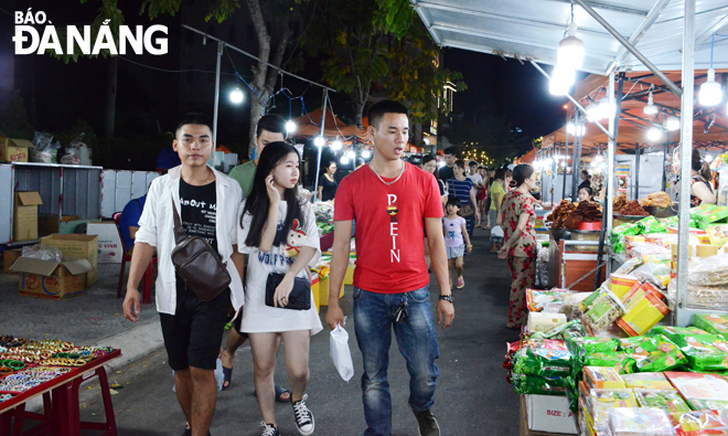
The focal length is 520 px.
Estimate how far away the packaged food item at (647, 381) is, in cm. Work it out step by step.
Edges: (621, 375), (673, 388)
Actual size ≈ 24.3 cm
Apparent size = √((673 - 621)² + (388 - 375)²) = 54 px
Distance = focal length · actual size / apparent size = 520 · 24.3 / 54 = 234.0 cm
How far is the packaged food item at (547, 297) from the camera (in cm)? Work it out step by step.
Edges: (525, 292), (570, 292)
Actual size ≈ 39.7 cm
Apparent size = 570 - 525 = 45 px
Distance = focal length · actual size / apparent size = 520 · 39.7 / 45 = 458.8 cm
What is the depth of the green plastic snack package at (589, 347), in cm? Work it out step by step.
Edges: (567, 346), (618, 346)
Actual size ≈ 27.6 cm
Apparent size = 618 - 567 = 51 px
Distance = focal length · actual size / apparent size = 520 · 27.6 / 51 = 281.4 cm
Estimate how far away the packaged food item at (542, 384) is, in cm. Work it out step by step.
Edges: (511, 383), (565, 387)
Actual size ≈ 30.4 cm
Apparent size = √((565 - 511)² + (387 - 383)²) = 54 px
Distance = focal length · actual size / apparent size = 520 · 30.4 / 54 = 292.7 cm
